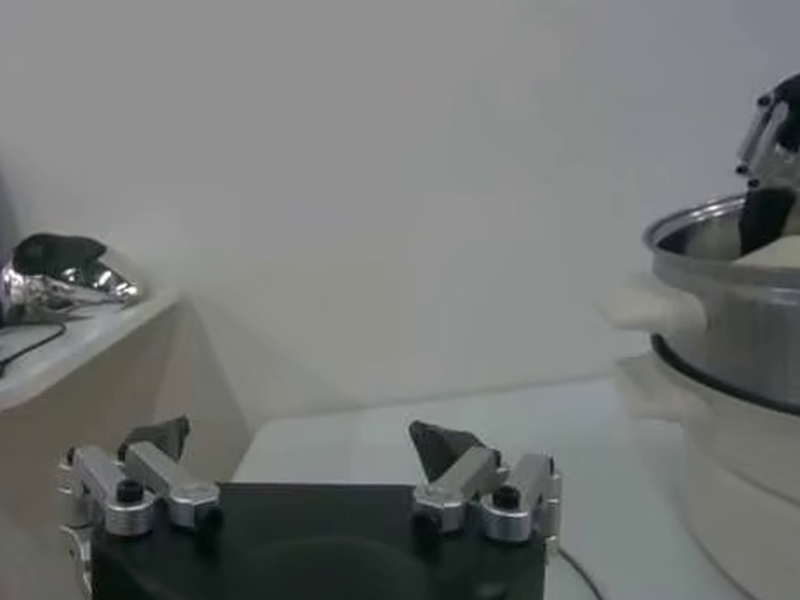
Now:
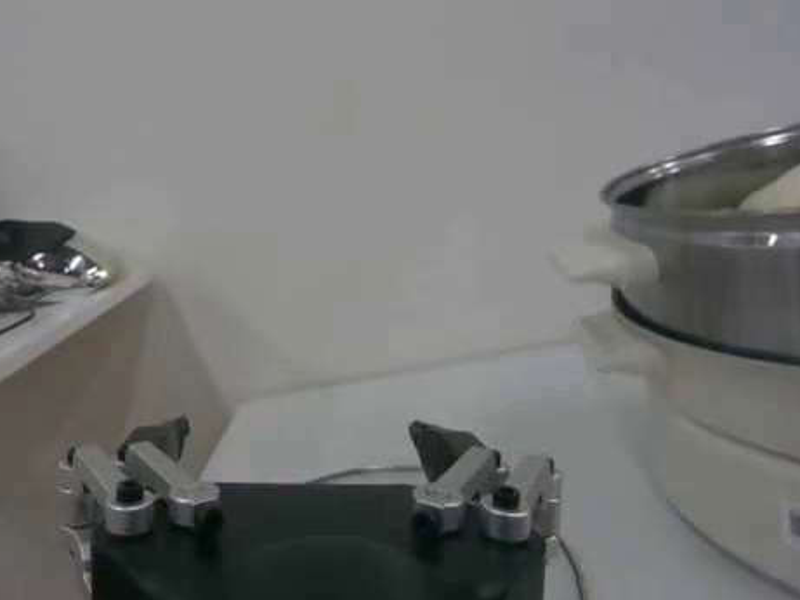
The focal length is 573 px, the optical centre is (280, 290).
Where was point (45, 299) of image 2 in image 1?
[75, 313]
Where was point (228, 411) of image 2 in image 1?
[250, 429]
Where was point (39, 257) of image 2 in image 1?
[70, 272]
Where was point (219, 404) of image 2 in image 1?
[241, 422]
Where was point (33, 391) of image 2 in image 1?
[57, 402]
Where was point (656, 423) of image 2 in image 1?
[696, 473]
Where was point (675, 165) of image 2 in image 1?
[719, 208]
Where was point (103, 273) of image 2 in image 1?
[132, 289]
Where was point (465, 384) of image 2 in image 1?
[492, 416]
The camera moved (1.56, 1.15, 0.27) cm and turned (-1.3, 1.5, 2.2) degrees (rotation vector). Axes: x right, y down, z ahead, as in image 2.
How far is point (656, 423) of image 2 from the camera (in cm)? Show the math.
Match in image 1: (696, 473)
Lens distortion: small
Without the rotation = (696, 473) rotated by (1.3, -1.5, -2.2) degrees = (677, 440)
Disparity in x = 677 - 656 = 21 px
Pixels from centre = 677 - 280 = 397 px
Depth = (focal length * move right - pixels from centre * move ahead) / disparity = (573 * 1.56 - 397 * 0.27) / 21 = (893.88 - 107.19) / 21 = 786.69 / 21 = 37.5 cm
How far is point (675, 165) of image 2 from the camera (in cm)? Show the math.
Match in image 1: (719, 208)
Lens distortion: small
Without the rotation = (719, 208) rotated by (1.3, -1.5, -2.2) degrees = (694, 180)
Disparity in x = 694 - 675 = 19 px
Pixels from centre = 694 - 280 = 414 px
Depth = (focal length * move right - pixels from centre * move ahead) / disparity = (573 * 1.56 - 414 * 0.27) / 19 = (893.88 - 111.78) / 19 = 782.1 / 19 = 41.2 cm
